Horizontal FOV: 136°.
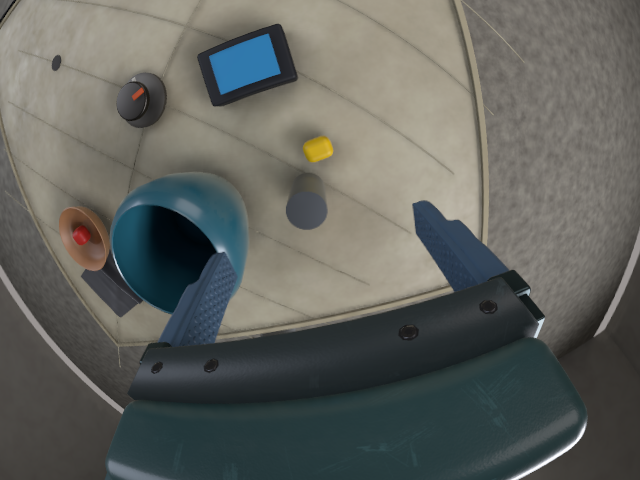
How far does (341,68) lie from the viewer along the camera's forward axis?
0.352 metres

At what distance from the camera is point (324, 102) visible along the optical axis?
37.8 cm

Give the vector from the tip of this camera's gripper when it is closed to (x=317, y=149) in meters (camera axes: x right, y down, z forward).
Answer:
(-0.003, -0.135, 0.231)

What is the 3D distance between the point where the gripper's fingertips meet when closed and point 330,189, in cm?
30.8

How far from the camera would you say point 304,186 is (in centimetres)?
36.5

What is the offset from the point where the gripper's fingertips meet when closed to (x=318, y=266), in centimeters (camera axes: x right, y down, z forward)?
(-0.3, 5.0, 37.0)

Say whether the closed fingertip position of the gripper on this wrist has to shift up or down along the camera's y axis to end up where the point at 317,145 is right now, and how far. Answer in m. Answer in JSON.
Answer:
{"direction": "up", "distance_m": 0.141}

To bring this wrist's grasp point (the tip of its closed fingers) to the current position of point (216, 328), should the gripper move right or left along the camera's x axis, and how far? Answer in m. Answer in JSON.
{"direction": "left", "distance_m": 0.051}

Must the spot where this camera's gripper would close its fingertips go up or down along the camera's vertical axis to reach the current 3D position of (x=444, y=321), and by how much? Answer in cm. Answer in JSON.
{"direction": "down", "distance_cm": 1.7}

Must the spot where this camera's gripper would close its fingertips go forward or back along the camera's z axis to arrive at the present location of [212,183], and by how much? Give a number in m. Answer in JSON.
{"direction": "forward", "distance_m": 0.188}

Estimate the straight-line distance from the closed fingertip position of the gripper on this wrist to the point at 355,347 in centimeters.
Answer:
9.9

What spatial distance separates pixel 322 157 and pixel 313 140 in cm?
2.9

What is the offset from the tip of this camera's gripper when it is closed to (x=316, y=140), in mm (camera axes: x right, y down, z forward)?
(-5, -149, 229)

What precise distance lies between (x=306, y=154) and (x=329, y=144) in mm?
38

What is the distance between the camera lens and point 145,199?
266 millimetres

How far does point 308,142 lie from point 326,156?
0.113 ft

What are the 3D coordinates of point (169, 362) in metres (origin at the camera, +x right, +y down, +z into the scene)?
(-0.044, 0.036, 0.065)

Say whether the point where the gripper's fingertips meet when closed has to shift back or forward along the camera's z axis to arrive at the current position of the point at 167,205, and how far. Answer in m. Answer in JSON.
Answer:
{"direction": "forward", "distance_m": 0.116}

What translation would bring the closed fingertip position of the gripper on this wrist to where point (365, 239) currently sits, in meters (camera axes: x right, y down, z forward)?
(0.085, -0.002, 0.343)

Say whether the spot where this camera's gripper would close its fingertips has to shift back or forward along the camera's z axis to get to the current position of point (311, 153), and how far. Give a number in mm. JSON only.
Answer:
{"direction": "forward", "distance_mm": 233}
